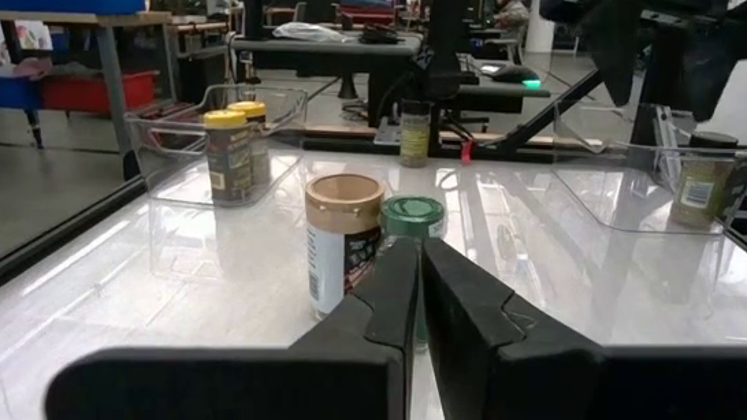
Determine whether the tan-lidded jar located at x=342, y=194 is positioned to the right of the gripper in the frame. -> no
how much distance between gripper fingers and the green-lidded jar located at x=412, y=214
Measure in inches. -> 7.1
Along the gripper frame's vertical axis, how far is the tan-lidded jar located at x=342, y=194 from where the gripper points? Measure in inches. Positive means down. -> 2.6
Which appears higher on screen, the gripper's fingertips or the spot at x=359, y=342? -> the gripper's fingertips
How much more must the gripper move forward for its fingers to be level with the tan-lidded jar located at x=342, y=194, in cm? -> 20.2
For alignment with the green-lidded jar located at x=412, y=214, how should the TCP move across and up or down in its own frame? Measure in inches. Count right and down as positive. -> 0.4, 2.5
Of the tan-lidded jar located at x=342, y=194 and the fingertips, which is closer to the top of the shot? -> the tan-lidded jar located at x=342, y=194
